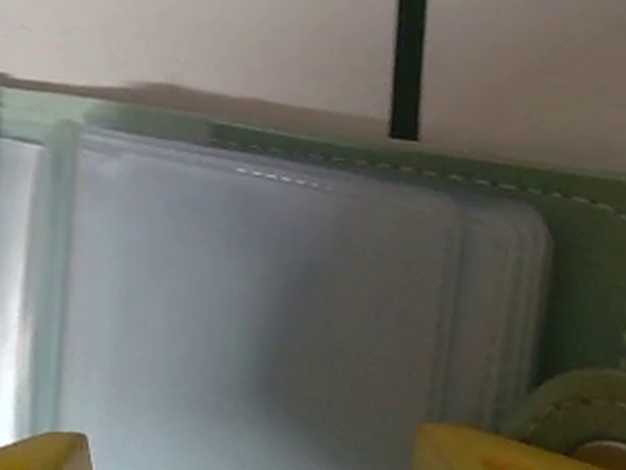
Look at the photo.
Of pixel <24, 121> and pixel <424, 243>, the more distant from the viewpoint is pixel <24, 121>.
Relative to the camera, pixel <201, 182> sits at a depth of 110mm.
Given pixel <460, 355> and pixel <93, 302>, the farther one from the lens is pixel <93, 302>.
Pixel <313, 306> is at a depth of 104mm.
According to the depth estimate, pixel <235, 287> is 109mm from the camera.
